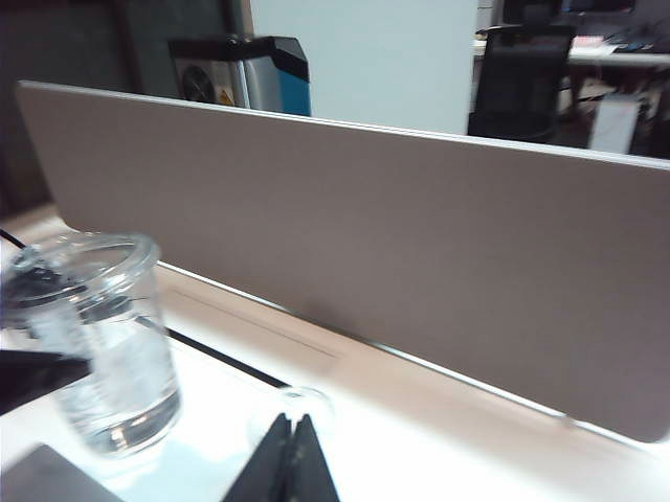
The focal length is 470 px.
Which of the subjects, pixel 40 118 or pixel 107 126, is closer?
pixel 107 126

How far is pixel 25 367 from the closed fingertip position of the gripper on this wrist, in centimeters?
23.9

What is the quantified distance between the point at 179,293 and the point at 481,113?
253.0cm

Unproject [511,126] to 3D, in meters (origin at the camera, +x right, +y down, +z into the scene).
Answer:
(1.009, -0.732, 2.830)

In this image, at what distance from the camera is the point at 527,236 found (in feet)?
1.668

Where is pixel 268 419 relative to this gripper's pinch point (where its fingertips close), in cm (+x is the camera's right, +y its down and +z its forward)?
(-6.5, 13.8, 39.3)

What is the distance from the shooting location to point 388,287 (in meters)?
0.652

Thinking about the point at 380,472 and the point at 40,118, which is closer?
the point at 380,472

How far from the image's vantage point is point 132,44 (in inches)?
126.57

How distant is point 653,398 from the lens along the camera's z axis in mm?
519

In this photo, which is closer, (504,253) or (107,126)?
(504,253)

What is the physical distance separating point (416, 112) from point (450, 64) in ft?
0.811

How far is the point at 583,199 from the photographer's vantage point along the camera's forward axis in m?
0.459

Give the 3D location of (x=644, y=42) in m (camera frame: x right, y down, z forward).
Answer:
(1.972, -1.348, 3.094)

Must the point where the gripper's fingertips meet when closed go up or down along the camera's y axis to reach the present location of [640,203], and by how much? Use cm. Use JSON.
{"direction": "up", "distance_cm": 7.9}

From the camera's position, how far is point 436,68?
210.9 centimetres

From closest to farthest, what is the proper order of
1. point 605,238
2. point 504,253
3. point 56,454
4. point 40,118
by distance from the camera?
point 605,238 → point 504,253 → point 56,454 → point 40,118

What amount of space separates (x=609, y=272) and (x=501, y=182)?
0.139m

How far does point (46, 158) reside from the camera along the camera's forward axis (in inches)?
39.51

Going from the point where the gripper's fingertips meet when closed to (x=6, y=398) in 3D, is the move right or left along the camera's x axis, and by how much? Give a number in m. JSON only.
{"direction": "left", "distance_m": 0.176}

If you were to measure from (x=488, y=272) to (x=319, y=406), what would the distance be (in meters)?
0.244

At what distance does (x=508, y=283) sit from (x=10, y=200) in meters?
2.380

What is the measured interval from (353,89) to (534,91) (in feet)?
4.190

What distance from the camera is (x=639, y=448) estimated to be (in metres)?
0.570

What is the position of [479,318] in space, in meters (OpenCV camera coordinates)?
(0.173, 0.086, 0.593)

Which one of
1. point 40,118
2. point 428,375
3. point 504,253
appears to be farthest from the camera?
point 40,118

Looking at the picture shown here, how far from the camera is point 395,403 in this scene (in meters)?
0.643
